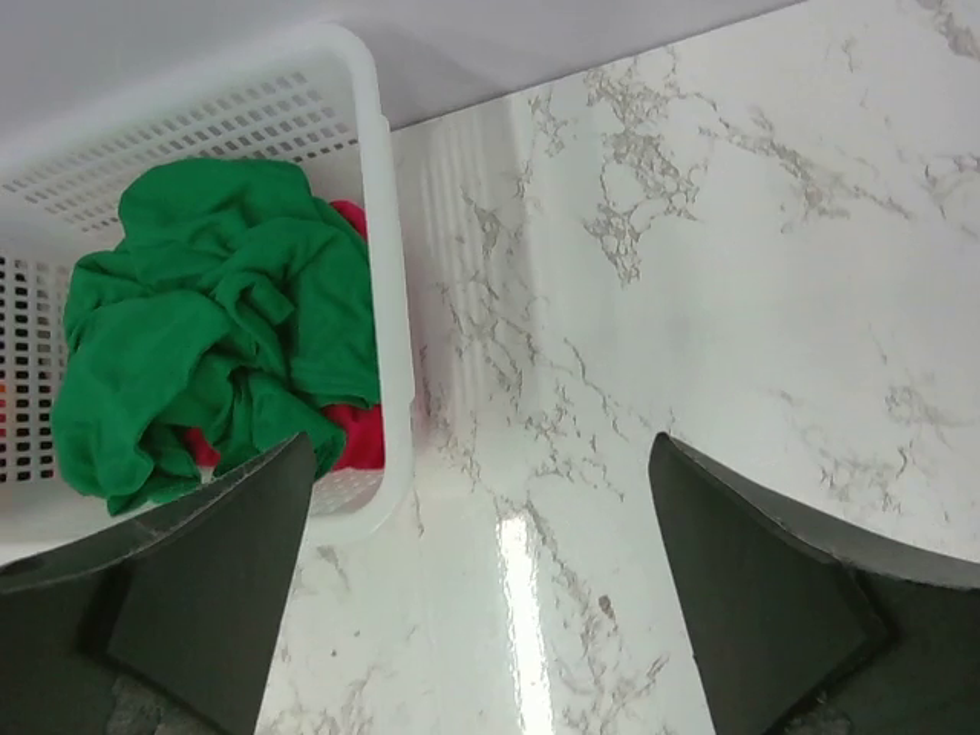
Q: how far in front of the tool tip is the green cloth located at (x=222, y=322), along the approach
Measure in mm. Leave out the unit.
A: 159
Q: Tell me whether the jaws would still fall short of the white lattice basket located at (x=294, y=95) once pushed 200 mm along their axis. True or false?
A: True
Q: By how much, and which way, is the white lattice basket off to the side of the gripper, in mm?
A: left: 106
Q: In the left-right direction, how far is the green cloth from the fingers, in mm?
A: left: 146
